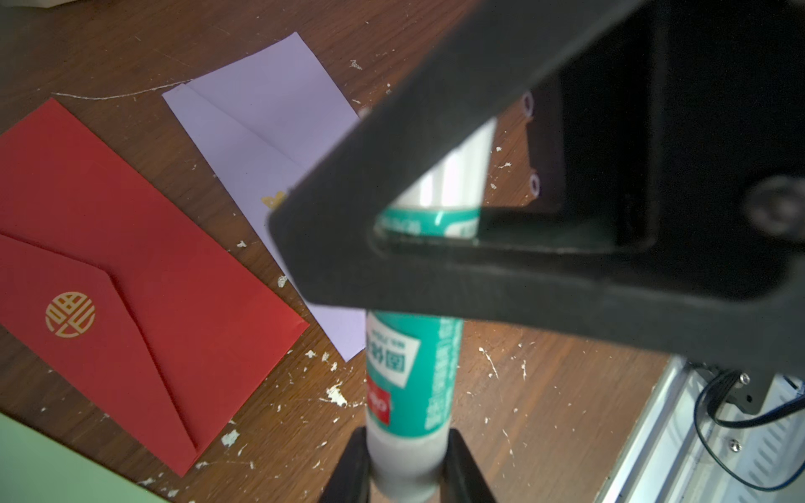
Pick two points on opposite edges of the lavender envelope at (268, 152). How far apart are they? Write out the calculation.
True span ≈ 10.9 cm
Edges: (223, 184), (345, 100)
Span in the image = √((345 − 223)² + (184 − 100)²) = 148 px
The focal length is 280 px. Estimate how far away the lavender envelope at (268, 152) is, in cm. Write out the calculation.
Depth = focal length × true span / span in the image = 280 × 10.9 / 148 = 20.6 cm
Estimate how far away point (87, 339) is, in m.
0.167
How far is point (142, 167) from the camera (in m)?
0.188
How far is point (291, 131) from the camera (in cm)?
21.2
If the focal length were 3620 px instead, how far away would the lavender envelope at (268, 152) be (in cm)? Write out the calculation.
Depth = focal length × true span / span in the image = 3620 × 10.9 / 148 = 266.6 cm
